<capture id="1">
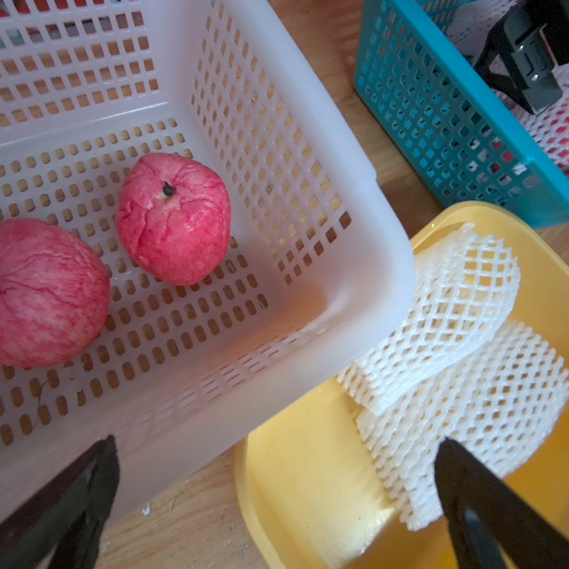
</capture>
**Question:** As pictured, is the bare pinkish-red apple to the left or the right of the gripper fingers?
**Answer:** Left.

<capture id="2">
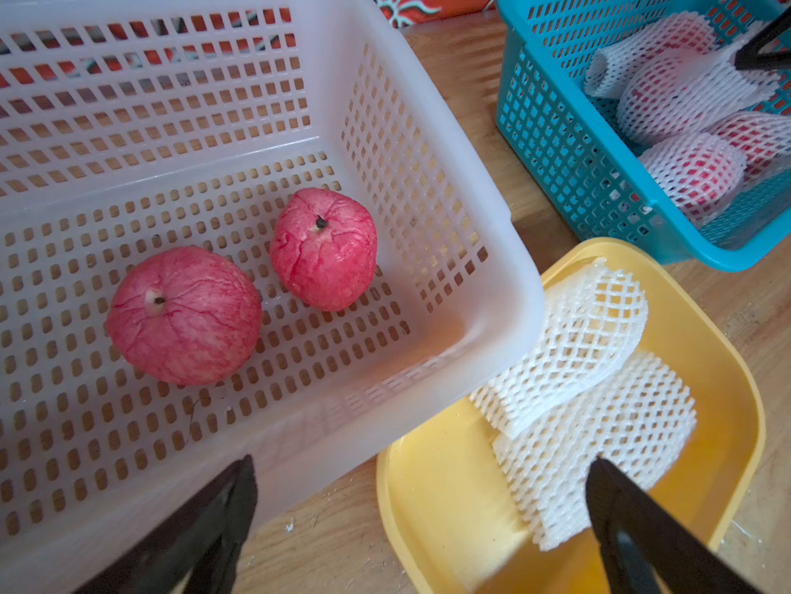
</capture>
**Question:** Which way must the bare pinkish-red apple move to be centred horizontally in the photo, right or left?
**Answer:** Right.

